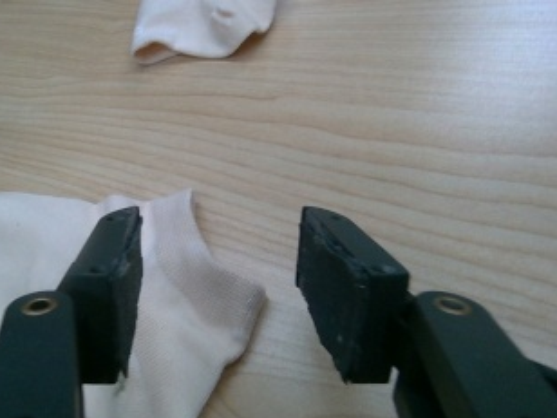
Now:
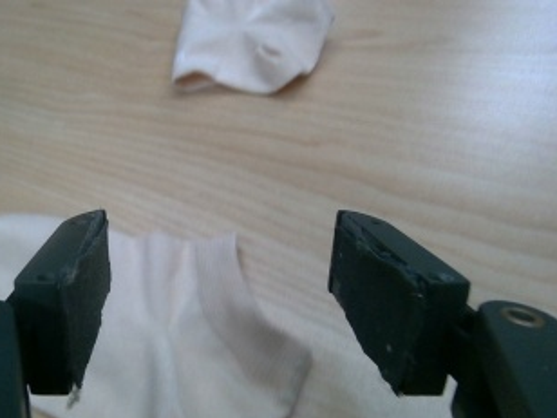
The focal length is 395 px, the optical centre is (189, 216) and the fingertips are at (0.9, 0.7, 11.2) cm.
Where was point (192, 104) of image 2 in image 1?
[153, 75]
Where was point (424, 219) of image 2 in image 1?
[376, 157]
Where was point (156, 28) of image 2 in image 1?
[120, 8]
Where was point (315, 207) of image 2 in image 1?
[271, 156]
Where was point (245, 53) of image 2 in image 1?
[202, 19]
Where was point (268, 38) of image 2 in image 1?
[223, 2]
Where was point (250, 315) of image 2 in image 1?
[205, 264]
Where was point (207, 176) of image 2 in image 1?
[166, 140]
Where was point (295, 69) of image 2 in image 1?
[248, 28]
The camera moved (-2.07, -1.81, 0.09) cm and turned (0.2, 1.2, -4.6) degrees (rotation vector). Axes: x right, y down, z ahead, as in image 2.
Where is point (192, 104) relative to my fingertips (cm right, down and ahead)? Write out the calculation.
In image 1: (153, 75)
Lens distortion: small
Without the rotation = (153, 75) rotated by (-0.2, -1.2, 4.6) degrees = (156, 74)
Shift in x = 156 - 192 = -36 px
Pixels from centre = 156 - 189 = -33 px
Depth = (focal length * move right - pixels from centre * move ahead) / shift = (395 * (-2.07) - (-33) * 0.09) / (-36) = (-817.65 - (-2.97)) / (-36) = -814.68 / (-36) = 22.6 cm
Right of the camera = (x - centre x) * depth / focal length = (192 - 189) * 22.6 / 395 = 0.2 cm
Down from the camera = (y - centre y) * depth / focal length = (104 - 216) * 22.6 / 395 = -6.4 cm
From the fingertips = (right, down, depth) - fingertips = (0.2, -6.4, 22.6) - (0.9, 0.7, 11.2) = (-0.7, -7.1, 11.4) cm
Between the fingers? no
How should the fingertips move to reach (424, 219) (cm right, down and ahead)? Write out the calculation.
In image 1: (376, 157)
Lens distortion: small
Without the rotation = (376, 157) rotated by (-0.2, -1.2, 4.6) degrees = (370, 174)
Shift in x = 370 - 424 = -54 px
Pixels from centre = 370 - 189 = 181 px
Depth = (focal length * move right - pixels from centre * move ahead) / shift = (395 * (-2.07) - 181 * 0.09) / (-54) = (-817.65 - 16.29) / (-54) = -833.94 / (-54) = 15.4 cm
Right of the camera = (x - centre x) * depth / focal length = (424 - 189) * 15.4 / 395 = 9.2 cm
Down from the camera = (y - centre y) * depth / focal length = (219 - 216) * 15.4 / 395 = 0.1 cm
From the fingertips = (right, down, depth) - fingertips = (9.2, 0.1, 15.4) - (0.9, 0.7, 11.2) = (8.3, -0.6, 4.2) cm
Between the fingers? no
